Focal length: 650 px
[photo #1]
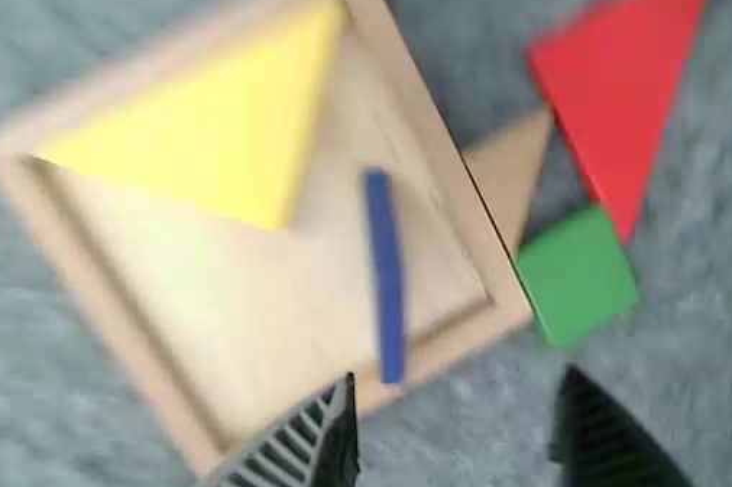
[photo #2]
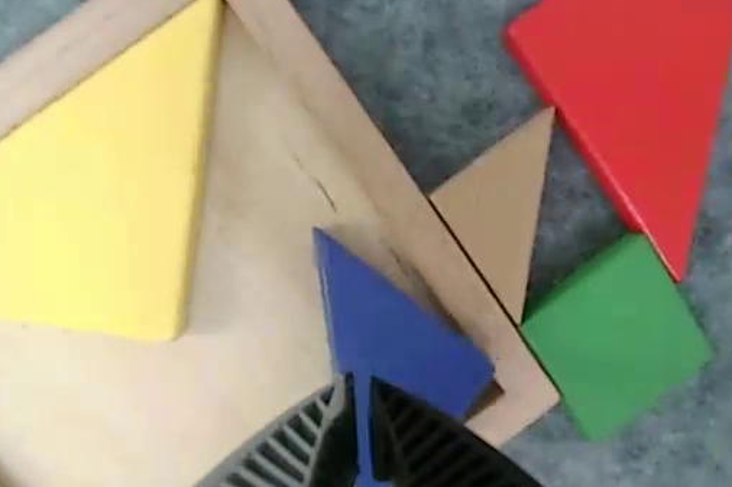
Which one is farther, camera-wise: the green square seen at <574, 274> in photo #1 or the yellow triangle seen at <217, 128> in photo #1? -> The green square.
